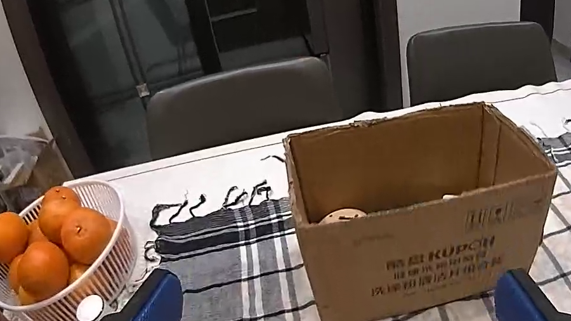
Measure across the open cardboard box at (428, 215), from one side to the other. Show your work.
Real span ≈ 20.4 cm
Edges: (407, 112), (446, 303)
Span in pixels = √((446 - 407)² + (303 - 112)²) = 195 px
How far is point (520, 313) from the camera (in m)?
0.09
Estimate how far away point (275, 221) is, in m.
0.52
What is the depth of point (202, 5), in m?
1.36
